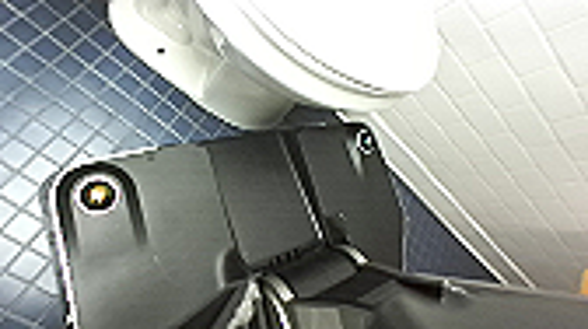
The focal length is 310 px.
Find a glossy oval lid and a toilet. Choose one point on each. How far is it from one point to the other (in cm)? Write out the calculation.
Glossy oval lid: pixel (369, 36), depth ≈ 50.0 cm
Toilet: pixel (257, 54), depth ≈ 46.3 cm
Gap across the image ≈ 18.1 cm
Depth gap = 50.0 − 46.3 = 3.7 cm
Distance = √(gap across the image² + depth gap²) = √(18.1² + 3.7²) = 18.5 cm
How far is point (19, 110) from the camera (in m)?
0.627
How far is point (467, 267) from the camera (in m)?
1.352
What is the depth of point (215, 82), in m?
0.757
